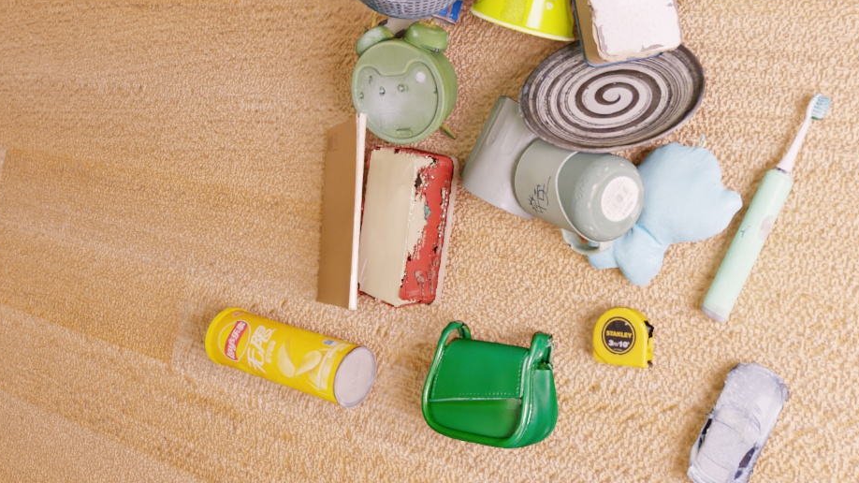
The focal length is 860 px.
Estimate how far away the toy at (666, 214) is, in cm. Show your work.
Edges: (587, 259), (720, 166)
Actual span parallel to the image plane ≈ 15.4 cm
Span in the image = sqrt((720 - 587)^2 + (259 - 166)^2) = 162 px
Distance from the camera = focal length * actual span / span in the image = 860 * 15.4 / 162 = 81.8 cm
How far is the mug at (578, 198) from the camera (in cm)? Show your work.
Edges: (512, 177), (642, 207)
Actual span parallel to the image plane ≈ 12.5 cm
Span in the image = sqrt((642 - 512)^2 + (207 - 177)^2) = 133 px
Distance from the camera = focal length * actual span / span in the image = 860 * 12.5 / 133 = 80.8 cm
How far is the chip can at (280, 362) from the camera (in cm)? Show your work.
Edges: (207, 328), (373, 383)
Actual span parallel to the image plane ≈ 20.5 cm
Span in the image = sqrt((373 - 207)^2 + (383 - 328)^2) = 175 px
Distance from the camera = focal length * actual span / span in the image = 860 * 20.5 / 175 = 100.7 cm
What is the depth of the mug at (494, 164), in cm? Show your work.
Edges: (504, 95), (505, 211)
Actual span parallel to the image plane ≈ 12.0 cm
Span in the image = sqrt((505 - 504)^2 + (211 - 95)^2) = 116 px
Distance from the camera = focal length * actual span / span in the image = 860 * 12.0 / 116 = 89.0 cm
